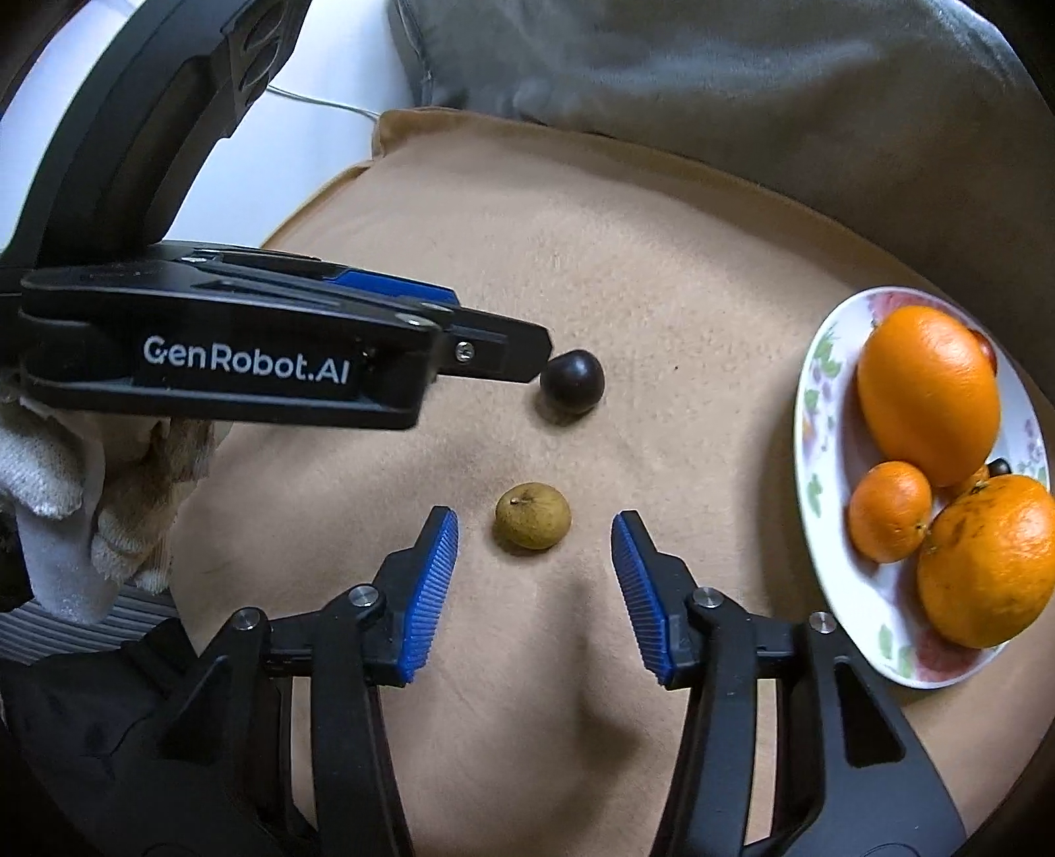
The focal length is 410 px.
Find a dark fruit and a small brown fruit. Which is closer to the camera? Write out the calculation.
Dark fruit: pixel (573, 379), depth ≈ 16.2 cm
Small brown fruit: pixel (533, 513), depth ≈ 14.1 cm
Comparison: 14.1 < 16.2
Closer: small brown fruit
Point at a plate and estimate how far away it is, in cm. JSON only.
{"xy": [837, 424], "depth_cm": 12.9}
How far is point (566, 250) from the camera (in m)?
0.22
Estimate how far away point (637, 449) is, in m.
0.16
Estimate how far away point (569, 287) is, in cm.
20.7
